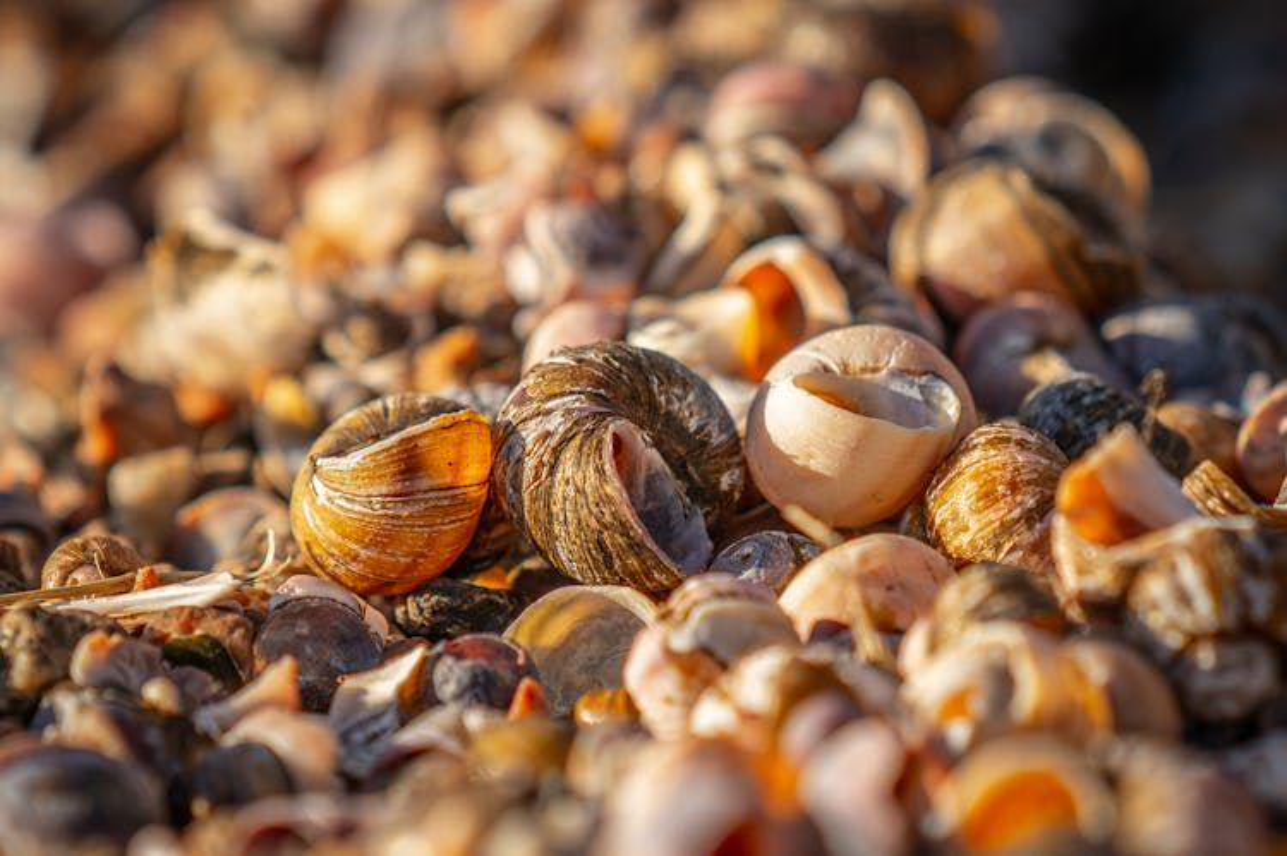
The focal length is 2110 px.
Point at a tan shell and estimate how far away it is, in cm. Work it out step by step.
Location: (616, 465)
Endpoints: (525, 374), (711, 556)
Apparent size = sqrt((711 - 525)^2 + (556 - 374)^2) = 260 px
Physical size: about 1.5 cm
Distance from the camera = focal length * physical size / apparent size = 2110 * 1.5 / 260 = 12.2 cm
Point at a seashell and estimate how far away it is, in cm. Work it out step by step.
Location: (1006, 244)
Endpoints: (894, 225), (1140, 266)
Apparent size = sqrt((1140 - 894)^2 + (266 - 225)^2) = 249 px
Physical size: about 1.8 cm
Distance from the camera = focal length * physical size / apparent size = 2110 * 1.8 / 249 = 15.3 cm
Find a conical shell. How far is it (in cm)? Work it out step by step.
Location: (392, 493)
Endpoints: (314, 568), (474, 410)
Apparent size = sqrt((474 - 314)^2 + (568 - 410)^2) = 225 px
Physical size: about 1.3 cm
Distance from the camera = focal length * physical size / apparent size = 2110 * 1.3 / 225 = 12.2 cm
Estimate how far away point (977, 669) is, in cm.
9.5
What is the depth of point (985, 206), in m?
0.150
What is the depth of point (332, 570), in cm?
12.1
